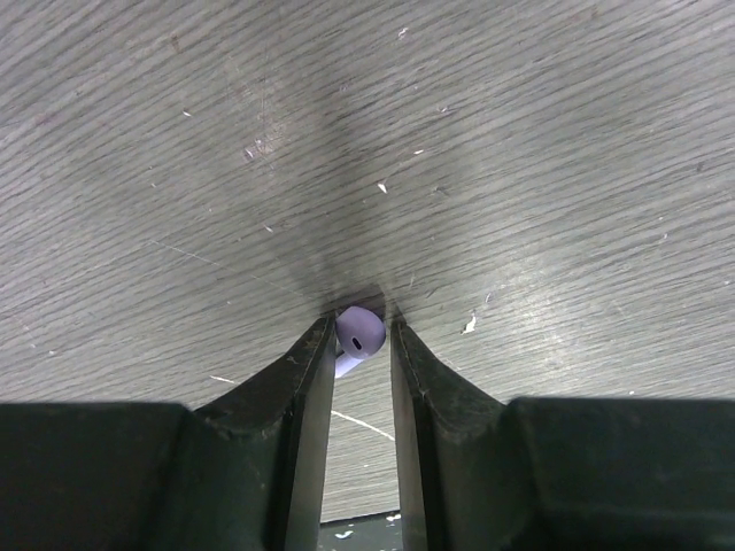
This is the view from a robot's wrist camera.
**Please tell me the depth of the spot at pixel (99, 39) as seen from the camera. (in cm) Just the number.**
9.7

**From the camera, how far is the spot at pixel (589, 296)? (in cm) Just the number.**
13.8

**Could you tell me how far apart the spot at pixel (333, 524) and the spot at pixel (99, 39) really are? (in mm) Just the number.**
244

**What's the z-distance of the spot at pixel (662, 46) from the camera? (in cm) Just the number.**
9.4

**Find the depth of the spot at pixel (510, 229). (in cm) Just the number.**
12.4

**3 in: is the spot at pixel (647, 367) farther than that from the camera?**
yes

